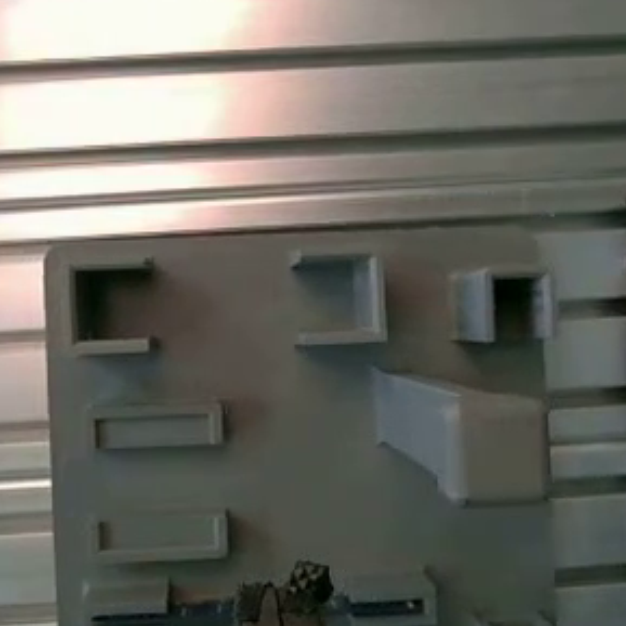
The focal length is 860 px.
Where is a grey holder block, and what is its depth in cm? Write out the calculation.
Position in the image: (477, 438)
Edges: (448, 499), (467, 388)
Size in pixels = sqrt((467 - 448)^2 + (499 - 388)^2) = 113 px
True size ≈ 3.1 cm
Depth = focal length * true size / size in pixels = 860 * 3.1 / 113 = 23.6 cm
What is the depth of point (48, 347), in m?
0.37
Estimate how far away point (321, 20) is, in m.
0.39
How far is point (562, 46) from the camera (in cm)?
39.0
